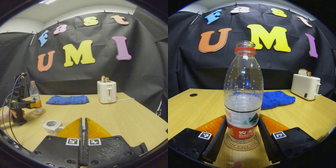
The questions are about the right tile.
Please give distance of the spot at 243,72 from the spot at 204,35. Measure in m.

about 0.719 meters

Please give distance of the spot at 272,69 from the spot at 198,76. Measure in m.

about 0.577 meters

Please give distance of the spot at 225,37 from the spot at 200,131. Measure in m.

about 0.635 meters

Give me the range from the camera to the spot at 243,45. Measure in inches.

about 3.7 inches

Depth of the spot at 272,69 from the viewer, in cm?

about 51.5 centimeters

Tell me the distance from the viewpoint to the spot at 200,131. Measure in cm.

about 5.7 centimeters

